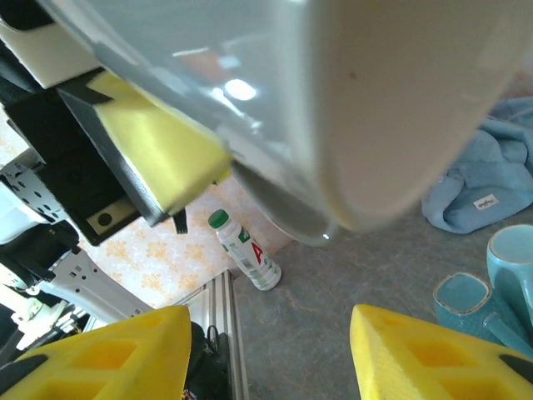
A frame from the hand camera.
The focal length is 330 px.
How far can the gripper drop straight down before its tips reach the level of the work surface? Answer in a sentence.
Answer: To bring its tips level with the work surface, the hand must descend 0.36 meters.
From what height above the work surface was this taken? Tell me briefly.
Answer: The camera is 0.43 meters above the work surface.
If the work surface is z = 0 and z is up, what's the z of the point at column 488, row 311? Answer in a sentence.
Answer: Relative to the work surface, the height of the point at column 488, row 311 is 0.10 meters.
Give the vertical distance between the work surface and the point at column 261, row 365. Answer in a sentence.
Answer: Relative to the work surface, the height of the point at column 261, row 365 is 0.00 meters.
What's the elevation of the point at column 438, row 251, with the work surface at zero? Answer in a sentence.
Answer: Relative to the work surface, the height of the point at column 438, row 251 is 0.00 meters.
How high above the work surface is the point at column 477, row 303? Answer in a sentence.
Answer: Relative to the work surface, the height of the point at column 477, row 303 is 0.10 meters.
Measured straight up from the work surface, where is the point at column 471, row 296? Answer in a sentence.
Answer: Relative to the work surface, the height of the point at column 471, row 296 is 0.10 meters.
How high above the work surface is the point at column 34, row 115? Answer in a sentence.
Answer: Relative to the work surface, the height of the point at column 34, row 115 is 0.45 meters.
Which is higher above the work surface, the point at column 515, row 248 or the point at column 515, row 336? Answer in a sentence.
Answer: Of the point at column 515, row 248 and the point at column 515, row 336, the point at column 515, row 248 is higher.
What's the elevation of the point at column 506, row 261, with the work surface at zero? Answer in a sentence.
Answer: Measured up from the work surface, the point at column 506, row 261 is at 0.10 meters.
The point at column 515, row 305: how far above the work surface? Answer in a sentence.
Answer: Relative to the work surface, the height of the point at column 515, row 305 is 0.06 meters.
